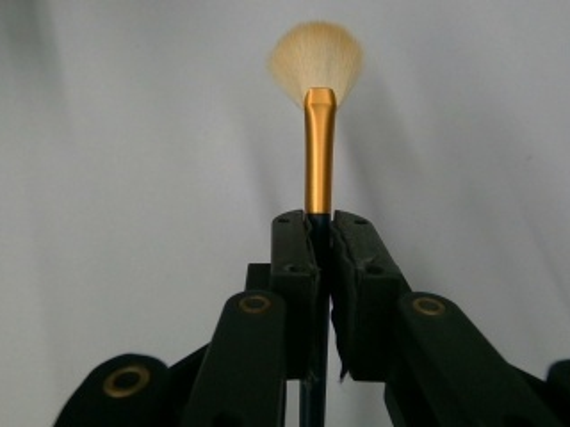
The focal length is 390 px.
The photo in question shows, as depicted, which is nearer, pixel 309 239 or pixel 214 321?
pixel 309 239

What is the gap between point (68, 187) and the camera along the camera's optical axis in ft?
0.529

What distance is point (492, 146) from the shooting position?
151mm

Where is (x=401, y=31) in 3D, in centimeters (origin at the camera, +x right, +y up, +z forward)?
(5.0, 7.9, 16.7)

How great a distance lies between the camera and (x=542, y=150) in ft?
0.490

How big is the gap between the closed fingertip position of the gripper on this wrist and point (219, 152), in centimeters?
6.6

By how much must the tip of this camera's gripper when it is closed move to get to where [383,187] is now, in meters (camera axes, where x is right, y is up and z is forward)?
(0.031, 0.017, 0.038)

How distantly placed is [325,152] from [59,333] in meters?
0.127

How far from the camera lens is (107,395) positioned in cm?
5.1

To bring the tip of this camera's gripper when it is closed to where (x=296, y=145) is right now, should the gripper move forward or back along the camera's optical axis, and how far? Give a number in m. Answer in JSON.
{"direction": "forward", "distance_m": 0.045}

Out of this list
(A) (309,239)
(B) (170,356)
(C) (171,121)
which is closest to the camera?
(A) (309,239)

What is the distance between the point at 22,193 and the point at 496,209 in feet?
0.629

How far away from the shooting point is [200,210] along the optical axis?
154 millimetres

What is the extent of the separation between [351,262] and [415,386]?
24 mm

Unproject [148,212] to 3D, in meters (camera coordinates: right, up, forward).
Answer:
(-0.055, 0.000, 0.155)

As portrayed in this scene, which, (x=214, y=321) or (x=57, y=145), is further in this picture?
(x=57, y=145)

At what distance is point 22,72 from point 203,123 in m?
0.094

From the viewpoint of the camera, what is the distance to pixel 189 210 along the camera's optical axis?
15.4cm

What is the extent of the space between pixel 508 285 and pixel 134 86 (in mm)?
171

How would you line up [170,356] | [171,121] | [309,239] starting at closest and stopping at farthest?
[309,239] < [170,356] < [171,121]

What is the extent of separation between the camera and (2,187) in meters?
0.164

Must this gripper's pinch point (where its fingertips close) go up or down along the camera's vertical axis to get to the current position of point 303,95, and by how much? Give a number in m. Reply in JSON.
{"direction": "up", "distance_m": 0.034}

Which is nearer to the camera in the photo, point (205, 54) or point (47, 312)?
point (47, 312)

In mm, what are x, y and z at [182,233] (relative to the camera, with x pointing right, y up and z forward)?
(-40, -8, 152)

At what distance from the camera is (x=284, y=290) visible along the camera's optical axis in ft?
0.236

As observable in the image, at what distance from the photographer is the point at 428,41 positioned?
0.540 ft
